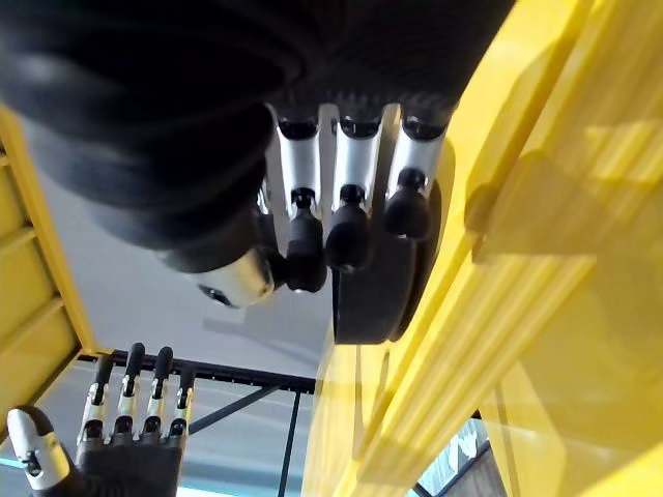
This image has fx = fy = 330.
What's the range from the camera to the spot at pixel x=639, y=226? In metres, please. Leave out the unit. 0.146
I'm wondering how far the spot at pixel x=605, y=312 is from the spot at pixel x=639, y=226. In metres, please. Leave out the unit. 0.085
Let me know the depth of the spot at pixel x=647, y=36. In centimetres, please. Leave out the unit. 9.4
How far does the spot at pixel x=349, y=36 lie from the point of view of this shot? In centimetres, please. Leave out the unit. 6.4
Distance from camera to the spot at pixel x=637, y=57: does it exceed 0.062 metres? Yes.
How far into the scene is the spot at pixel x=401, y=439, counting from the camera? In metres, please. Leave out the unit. 0.181
